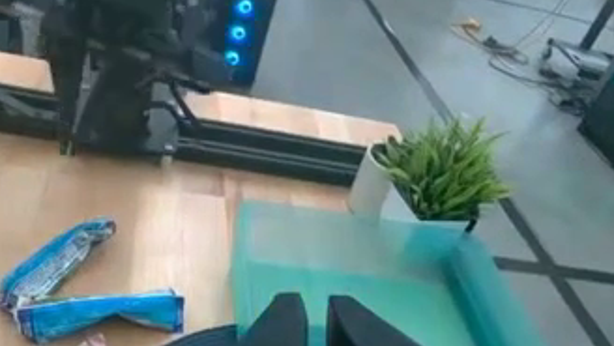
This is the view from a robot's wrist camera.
What distance separates pixel 560,202 from the camera?
Answer: Depth: 3.2 meters.
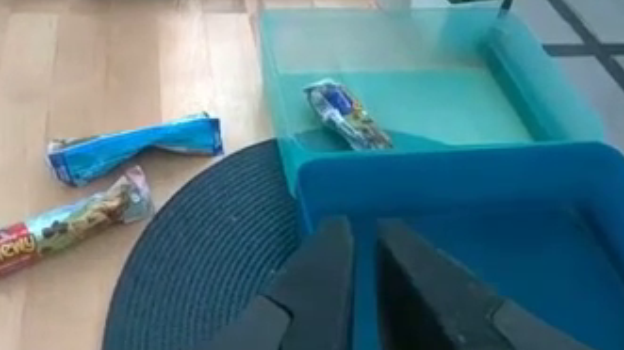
What distance separates pixel 102,247 from the camera?
Answer: Depth: 0.4 meters.
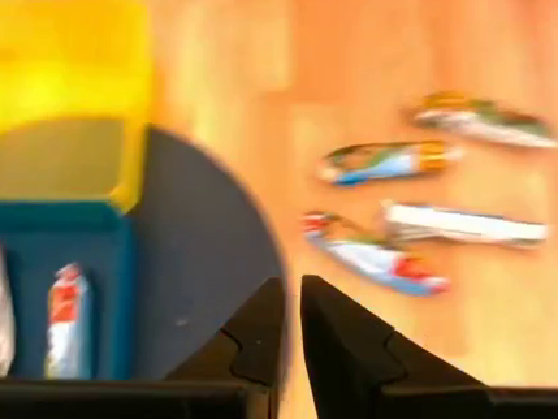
What distance separates pixel 526,243 from the camera?
Answer: Depth: 0.4 meters.
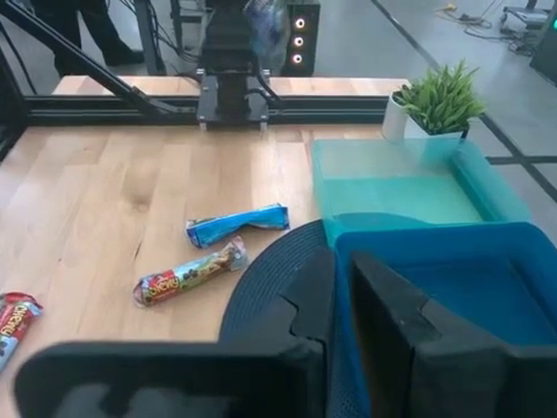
What distance separates pixel 363,38 from the camera?
Answer: Depth: 3.7 meters.
